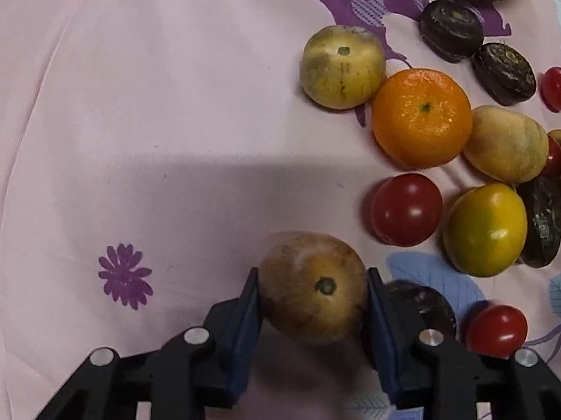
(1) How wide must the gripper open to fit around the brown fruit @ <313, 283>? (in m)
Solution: ~0.036 meters
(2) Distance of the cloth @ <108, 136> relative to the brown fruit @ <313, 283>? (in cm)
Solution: ~11.5 centimeters
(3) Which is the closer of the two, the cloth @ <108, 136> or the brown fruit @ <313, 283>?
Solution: the brown fruit
